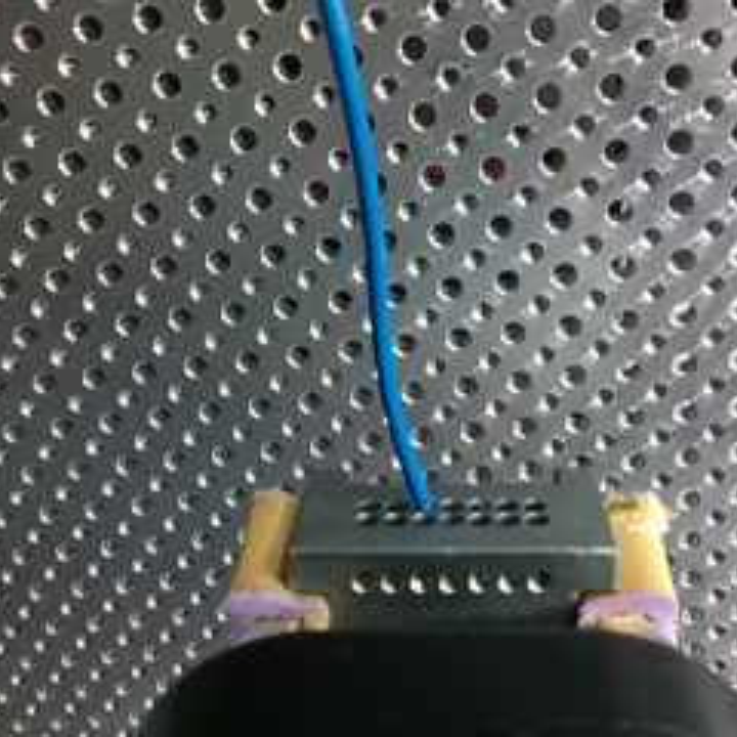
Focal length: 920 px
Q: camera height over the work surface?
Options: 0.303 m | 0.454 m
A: 0.303 m
